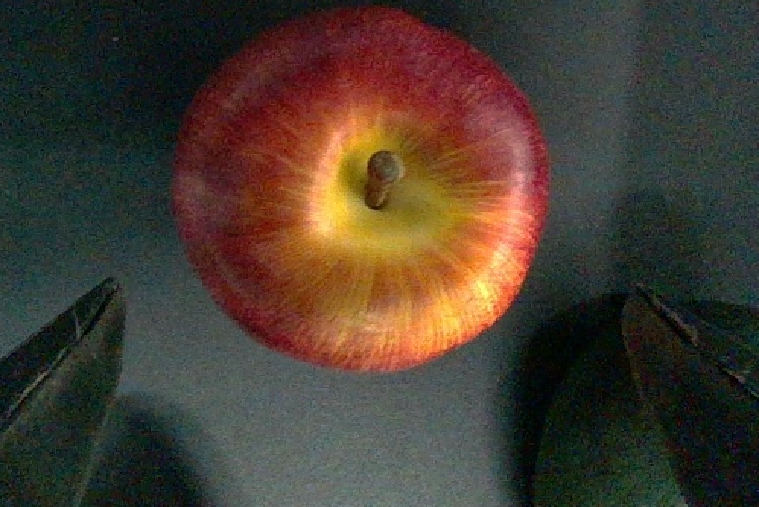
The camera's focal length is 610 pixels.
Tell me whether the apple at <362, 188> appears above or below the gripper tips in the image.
In the image, the apple at <362, 188> is above the gripper tips.
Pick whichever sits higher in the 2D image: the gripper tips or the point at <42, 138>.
The point at <42, 138> is higher in the 2D image.
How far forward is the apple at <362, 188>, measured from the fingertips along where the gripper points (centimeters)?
1.9 cm ahead.
